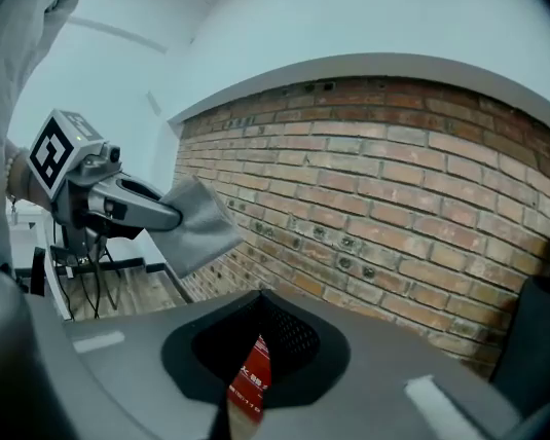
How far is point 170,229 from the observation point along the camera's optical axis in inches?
6.46

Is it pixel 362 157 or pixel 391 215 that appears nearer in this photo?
pixel 391 215

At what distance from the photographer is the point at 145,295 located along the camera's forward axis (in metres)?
0.971

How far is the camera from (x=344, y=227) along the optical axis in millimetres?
453

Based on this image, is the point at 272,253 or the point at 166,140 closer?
the point at 272,253

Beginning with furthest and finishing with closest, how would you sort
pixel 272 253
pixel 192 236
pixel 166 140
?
1. pixel 166 140
2. pixel 272 253
3. pixel 192 236

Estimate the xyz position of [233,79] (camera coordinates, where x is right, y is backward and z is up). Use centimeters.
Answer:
(-16.4, -50.3, 59.3)

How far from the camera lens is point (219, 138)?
2.625 ft

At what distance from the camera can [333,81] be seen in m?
0.435

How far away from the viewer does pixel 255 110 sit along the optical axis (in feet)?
2.111

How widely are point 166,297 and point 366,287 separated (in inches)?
55.70

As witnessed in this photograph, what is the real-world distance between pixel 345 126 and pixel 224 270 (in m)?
0.832

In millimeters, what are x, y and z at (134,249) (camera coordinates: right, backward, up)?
(-1384, -1182, -300)

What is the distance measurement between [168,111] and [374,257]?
1.606 m

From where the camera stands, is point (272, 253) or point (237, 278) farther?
point (237, 278)

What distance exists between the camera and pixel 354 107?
41.1 cm

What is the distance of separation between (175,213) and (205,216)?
0.036m

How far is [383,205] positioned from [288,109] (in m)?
0.498

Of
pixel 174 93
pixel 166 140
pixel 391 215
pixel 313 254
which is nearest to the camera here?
pixel 391 215

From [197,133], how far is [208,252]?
1127 mm

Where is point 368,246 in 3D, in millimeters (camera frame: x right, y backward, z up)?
(271, -415, -76)

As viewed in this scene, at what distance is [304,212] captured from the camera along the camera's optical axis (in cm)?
52.5

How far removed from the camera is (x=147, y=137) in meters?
0.960
